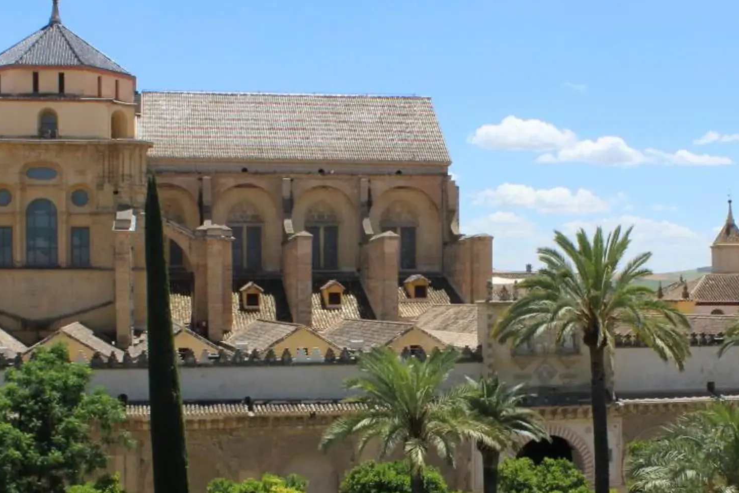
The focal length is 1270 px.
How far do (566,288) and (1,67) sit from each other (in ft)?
82.8

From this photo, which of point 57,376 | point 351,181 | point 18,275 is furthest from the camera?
point 351,181

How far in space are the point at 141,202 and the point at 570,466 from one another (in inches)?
777

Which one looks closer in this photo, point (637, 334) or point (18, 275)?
point (637, 334)

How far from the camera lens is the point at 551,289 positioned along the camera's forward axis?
27378mm

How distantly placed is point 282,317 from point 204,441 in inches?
587

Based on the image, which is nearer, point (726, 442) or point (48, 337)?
point (726, 442)

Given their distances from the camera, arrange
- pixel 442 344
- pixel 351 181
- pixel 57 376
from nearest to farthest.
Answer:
pixel 57 376 < pixel 442 344 < pixel 351 181

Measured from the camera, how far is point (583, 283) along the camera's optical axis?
2696 cm

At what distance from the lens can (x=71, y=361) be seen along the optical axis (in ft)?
104

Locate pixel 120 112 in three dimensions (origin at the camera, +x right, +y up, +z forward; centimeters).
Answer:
(-868, 466, 4571)

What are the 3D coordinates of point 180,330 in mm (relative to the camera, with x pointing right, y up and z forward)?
(-5473, -2470, 37429)

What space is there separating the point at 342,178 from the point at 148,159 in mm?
8284

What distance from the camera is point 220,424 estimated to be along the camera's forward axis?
32.0 m

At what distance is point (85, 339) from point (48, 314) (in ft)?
20.1

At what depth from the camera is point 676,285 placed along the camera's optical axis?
2840 inches

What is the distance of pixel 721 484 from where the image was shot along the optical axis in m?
20.1

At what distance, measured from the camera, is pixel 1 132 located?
44435 mm

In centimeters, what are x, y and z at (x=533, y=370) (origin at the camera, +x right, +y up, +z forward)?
(453, -341, 3481)

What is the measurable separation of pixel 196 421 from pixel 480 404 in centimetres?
717

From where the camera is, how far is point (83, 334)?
127 feet

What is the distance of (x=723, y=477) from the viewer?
20190 mm

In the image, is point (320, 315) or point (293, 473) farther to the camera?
point (320, 315)
